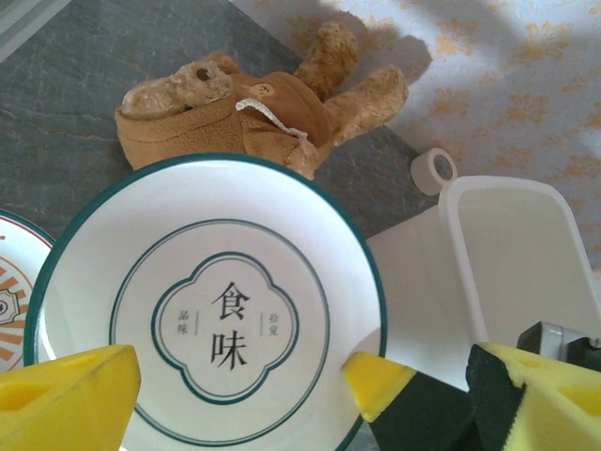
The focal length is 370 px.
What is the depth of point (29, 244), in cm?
29.3
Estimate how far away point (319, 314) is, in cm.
22.0
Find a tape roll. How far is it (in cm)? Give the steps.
Pixel: (434, 171)
Edge pixels: (415, 183), (452, 158)
Size in pixels = √((452 - 415)² + (183 - 158)²) = 45 px
True size ≈ 7.3 cm
Distance from the camera = focal length · true size / size in pixels = 370 · 7.3 / 45 = 60.0 cm
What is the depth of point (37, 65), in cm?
34.5
